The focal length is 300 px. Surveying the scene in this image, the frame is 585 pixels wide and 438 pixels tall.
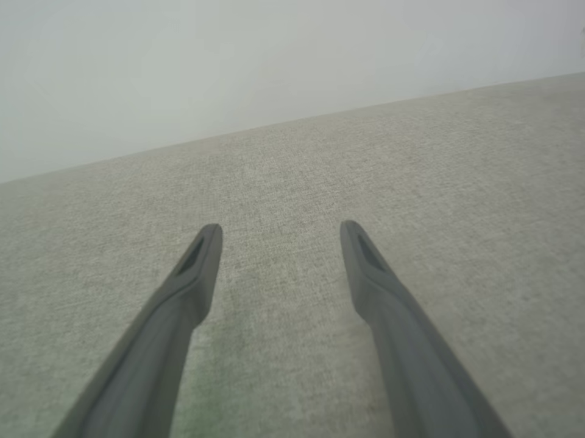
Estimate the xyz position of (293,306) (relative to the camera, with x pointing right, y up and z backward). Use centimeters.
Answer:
(0.1, -3.6, -12.3)

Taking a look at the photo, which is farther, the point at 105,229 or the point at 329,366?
the point at 105,229

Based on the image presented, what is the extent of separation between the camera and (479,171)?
18.1 cm

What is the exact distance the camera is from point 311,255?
0.470 feet

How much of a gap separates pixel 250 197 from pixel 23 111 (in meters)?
0.418

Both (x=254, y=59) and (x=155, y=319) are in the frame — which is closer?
(x=155, y=319)

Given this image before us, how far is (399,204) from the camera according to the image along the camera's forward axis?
6.51 inches

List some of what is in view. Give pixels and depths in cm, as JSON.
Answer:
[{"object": "pale wall", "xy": [151, 61], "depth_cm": 37.4}]

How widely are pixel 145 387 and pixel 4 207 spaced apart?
27.3 cm

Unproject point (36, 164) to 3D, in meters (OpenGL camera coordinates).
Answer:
(-0.391, 0.083, -0.447)

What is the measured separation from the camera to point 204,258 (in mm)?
92

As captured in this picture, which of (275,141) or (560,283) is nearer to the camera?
(560,283)

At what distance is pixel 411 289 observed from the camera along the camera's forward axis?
0.122 meters

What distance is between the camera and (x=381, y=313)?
0.073 m

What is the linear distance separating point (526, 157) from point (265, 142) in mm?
196

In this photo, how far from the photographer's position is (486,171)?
0.180 m

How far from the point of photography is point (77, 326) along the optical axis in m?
0.128

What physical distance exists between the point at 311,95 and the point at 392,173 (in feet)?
0.895
